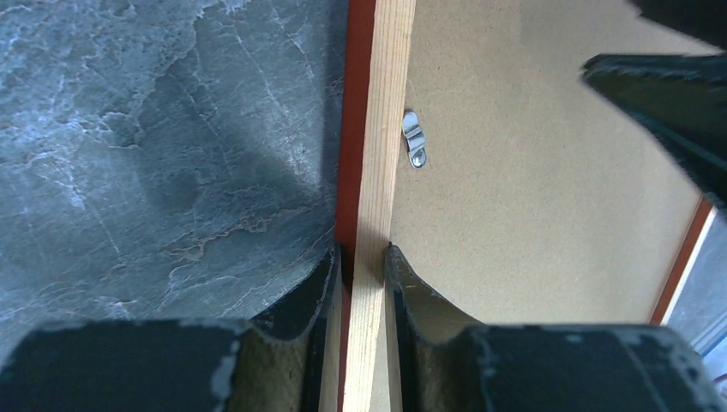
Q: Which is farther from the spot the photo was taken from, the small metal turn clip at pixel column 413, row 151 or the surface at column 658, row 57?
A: small metal turn clip at pixel column 413, row 151
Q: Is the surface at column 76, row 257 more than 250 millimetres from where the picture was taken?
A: No.
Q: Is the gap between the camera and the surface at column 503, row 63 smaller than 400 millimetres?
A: Yes.
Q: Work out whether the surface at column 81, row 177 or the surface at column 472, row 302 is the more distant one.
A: surface at column 472, row 302
